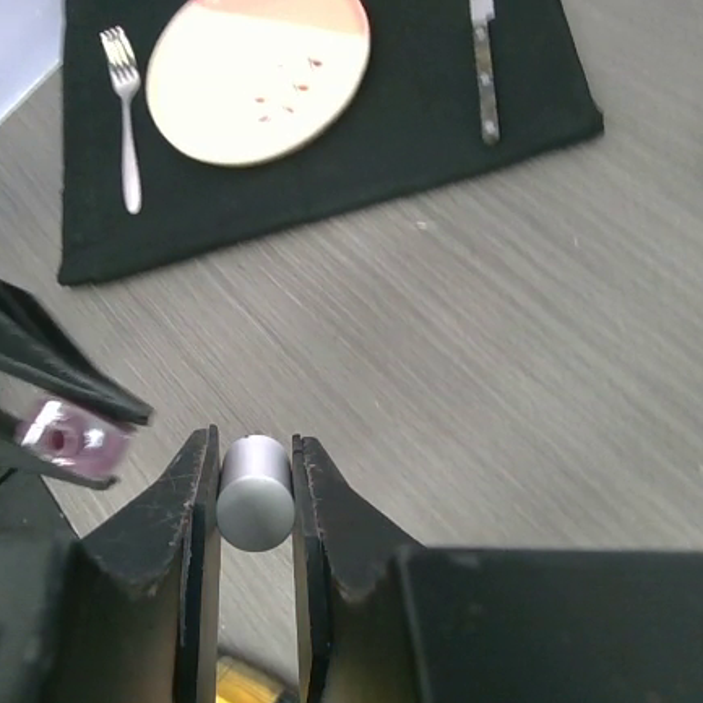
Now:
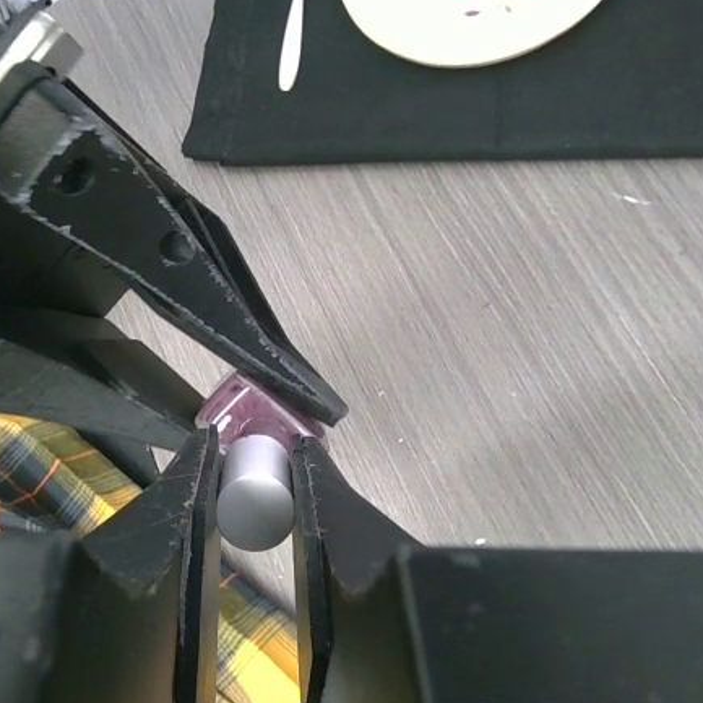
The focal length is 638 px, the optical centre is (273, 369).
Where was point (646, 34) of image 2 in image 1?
[396, 103]
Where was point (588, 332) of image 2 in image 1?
[420, 335]
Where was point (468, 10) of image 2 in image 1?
[260, 117]
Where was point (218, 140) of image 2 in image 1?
[86, 265]
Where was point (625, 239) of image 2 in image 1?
[427, 256]
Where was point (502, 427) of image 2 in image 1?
[375, 434]
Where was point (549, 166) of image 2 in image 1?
[354, 216]
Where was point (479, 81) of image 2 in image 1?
[283, 167]
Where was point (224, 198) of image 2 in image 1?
[102, 310]
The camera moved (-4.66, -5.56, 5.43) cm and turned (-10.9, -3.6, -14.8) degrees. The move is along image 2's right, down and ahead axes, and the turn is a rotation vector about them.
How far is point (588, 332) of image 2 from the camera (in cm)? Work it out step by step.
Match in image 1: (420, 335)
Lens distortion: small
Corrected for the turn = (420, 335) rotated by (10.9, 3.6, 14.8) degrees = (486, 256)
Shift in x = 486 - 588 = -102 px
Pixels from centre = 486 - 273 = 213 px
Depth = (focal length * move right - pixels from centre * move ahead) / shift = (638 * (-4.66) - 213 * 5.43) / (-102) = (-2973.08 - 1156.59) / (-102) = -4129.67 / (-102) = 40.5 cm
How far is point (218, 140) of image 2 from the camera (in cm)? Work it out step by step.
Match in image 1: (86, 265)
Lens distortion: small
Corrected for the turn = (86, 265) rotated by (10.9, 3.6, 14.8) degrees = (169, 97)
Shift in x = 169 - 218 = -49 px
Pixels from centre = 169 - 273 = -104 px
Depth = (focal length * move right - pixels from centre * move ahead) / shift = (638 * (-4.66) - (-104) * 5.43) / (-49) = (-2973.08 - (-564.72)) / (-49) = -2408.36 / (-49) = 49.2 cm
